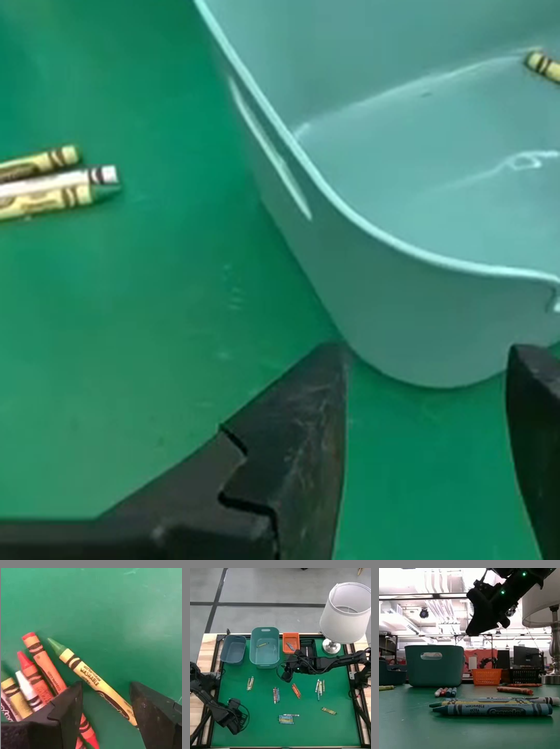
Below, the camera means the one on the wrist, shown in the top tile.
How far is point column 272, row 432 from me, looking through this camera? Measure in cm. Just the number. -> 7.6
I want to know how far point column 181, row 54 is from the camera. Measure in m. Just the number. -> 0.374
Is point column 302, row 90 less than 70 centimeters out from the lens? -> yep
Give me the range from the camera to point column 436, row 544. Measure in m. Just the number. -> 0.233
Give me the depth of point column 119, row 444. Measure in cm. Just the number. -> 26.1
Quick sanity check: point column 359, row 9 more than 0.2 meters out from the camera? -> yep
